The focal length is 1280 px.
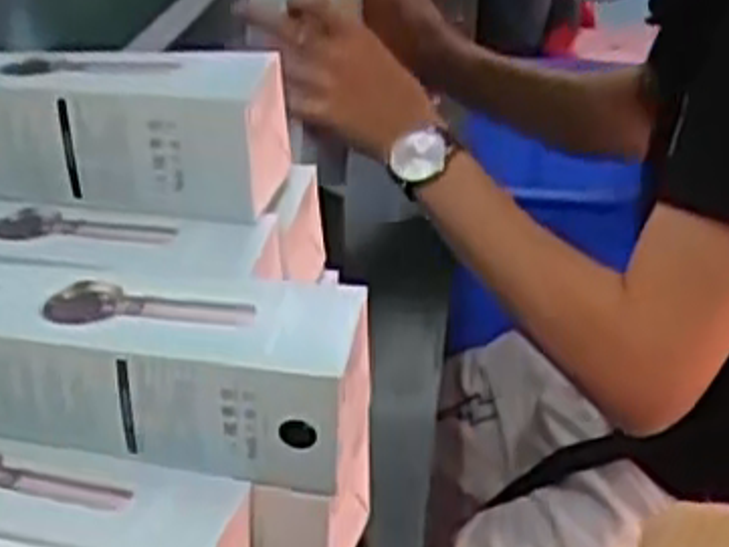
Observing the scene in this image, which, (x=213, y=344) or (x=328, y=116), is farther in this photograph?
(x=328, y=116)

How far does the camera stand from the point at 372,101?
891mm

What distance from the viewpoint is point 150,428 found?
485 mm

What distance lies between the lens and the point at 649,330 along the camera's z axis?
746 millimetres

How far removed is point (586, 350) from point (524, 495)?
0.760 ft

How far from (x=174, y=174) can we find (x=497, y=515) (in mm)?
471

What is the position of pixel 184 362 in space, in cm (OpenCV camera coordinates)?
(-6.5, 3.2, 46.5)

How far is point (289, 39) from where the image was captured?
91.6 cm

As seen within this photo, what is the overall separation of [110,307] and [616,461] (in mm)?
502

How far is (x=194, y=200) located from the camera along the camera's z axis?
0.557 m

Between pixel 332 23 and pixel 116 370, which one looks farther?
pixel 332 23

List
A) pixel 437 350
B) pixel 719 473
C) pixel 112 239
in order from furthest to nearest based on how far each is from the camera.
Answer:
pixel 719 473 → pixel 437 350 → pixel 112 239

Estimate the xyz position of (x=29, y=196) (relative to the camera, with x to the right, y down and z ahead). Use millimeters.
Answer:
(-148, -34, 573)

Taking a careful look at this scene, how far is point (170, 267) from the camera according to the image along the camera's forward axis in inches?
20.56

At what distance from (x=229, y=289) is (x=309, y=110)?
399 millimetres

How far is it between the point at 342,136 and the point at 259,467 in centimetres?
41.5

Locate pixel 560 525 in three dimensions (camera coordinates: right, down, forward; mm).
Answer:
(136, 175, 888)

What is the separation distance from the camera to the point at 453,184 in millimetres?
868

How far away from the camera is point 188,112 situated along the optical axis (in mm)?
538

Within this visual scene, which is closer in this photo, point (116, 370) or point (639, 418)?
point (116, 370)

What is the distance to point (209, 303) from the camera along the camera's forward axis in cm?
49.3

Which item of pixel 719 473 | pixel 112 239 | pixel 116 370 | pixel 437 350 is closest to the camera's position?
pixel 116 370

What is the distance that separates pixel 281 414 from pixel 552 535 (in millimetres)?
465
